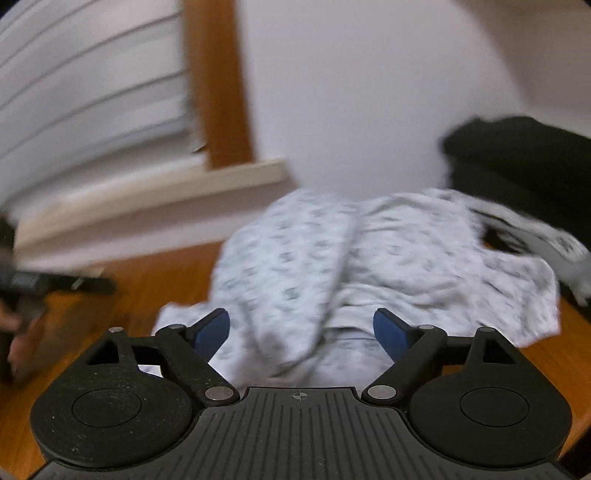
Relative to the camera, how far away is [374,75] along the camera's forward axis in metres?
0.360

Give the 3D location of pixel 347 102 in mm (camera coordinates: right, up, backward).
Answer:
(70, 218, -372)

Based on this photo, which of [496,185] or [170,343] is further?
[496,185]

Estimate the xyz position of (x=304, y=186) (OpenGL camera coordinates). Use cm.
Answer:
(0.4, 9.1, -41.1)

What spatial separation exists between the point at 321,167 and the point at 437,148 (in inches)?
8.79

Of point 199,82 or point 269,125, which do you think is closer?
point 199,82

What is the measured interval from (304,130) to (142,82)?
0.289 meters

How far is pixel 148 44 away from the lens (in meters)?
0.307

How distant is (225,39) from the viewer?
0.910ft

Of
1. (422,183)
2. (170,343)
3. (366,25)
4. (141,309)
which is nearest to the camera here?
(170,343)

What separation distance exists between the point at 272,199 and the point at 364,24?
1.069 feet

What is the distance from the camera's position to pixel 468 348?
74 mm

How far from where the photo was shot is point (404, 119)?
0.399m

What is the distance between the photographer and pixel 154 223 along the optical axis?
38.0 cm

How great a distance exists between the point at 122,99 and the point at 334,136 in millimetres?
363

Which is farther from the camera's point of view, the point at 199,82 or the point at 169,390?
the point at 199,82

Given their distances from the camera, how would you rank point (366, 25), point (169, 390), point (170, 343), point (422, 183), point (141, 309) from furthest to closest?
point (422, 183) → point (366, 25) → point (141, 309) → point (170, 343) → point (169, 390)

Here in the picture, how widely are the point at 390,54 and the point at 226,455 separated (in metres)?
0.493

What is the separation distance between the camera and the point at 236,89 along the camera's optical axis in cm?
31.5

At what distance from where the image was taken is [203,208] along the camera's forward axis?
0.390 m

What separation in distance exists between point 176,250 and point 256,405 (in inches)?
14.87

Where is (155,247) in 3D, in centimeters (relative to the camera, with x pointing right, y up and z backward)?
(-23.2, -0.2, -39.4)

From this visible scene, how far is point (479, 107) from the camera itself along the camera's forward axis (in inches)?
16.14
